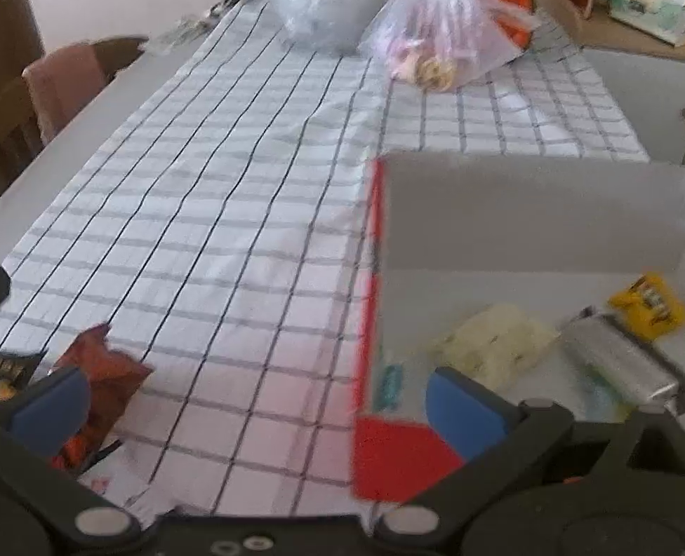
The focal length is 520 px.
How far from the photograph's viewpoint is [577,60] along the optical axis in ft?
2.413

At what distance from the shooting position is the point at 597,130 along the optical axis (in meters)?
0.589

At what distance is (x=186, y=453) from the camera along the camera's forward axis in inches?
12.60

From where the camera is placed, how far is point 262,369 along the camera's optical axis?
0.369 meters

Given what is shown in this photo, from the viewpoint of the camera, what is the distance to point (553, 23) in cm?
85.0

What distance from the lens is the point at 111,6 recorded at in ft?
3.573

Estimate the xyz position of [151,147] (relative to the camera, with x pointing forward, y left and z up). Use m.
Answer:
(0.604, 0.235, 0.162)

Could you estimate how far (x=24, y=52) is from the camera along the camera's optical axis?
2260 millimetres

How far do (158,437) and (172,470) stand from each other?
28 millimetres

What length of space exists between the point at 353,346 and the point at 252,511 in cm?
14.3

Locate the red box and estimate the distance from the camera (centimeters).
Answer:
(384,439), 23.1 centimeters

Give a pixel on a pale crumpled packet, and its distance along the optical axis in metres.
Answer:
(496, 344), 0.329 metres

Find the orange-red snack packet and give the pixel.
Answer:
(100,393)

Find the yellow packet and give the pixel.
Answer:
[648, 306]

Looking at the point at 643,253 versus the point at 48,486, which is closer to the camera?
the point at 48,486

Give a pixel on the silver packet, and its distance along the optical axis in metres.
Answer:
(622, 358), 0.309 metres

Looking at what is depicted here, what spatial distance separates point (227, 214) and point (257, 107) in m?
0.234

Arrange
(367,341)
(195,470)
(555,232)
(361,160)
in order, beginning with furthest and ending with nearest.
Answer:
(361,160) > (555,232) > (195,470) > (367,341)

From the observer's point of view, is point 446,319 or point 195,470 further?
point 446,319

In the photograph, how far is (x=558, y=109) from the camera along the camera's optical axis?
62.9cm

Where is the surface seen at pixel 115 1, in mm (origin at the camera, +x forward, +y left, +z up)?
(1083, 547, 692)

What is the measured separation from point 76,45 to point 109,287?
27.05 inches
